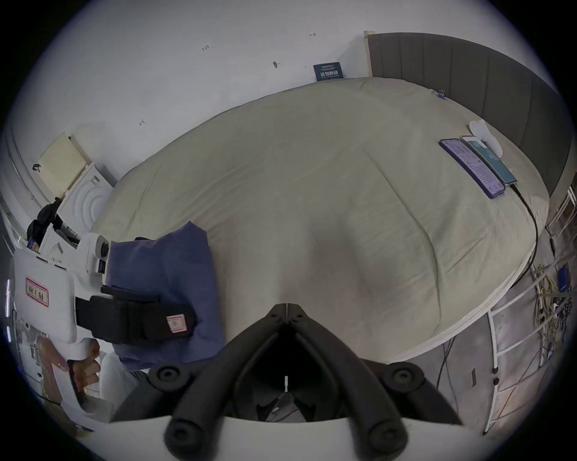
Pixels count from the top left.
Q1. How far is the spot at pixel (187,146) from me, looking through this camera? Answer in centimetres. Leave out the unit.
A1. 58.2

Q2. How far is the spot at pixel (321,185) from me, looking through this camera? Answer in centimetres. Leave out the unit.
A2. 23.9

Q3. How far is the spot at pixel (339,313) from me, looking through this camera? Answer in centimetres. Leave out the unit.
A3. 14.9

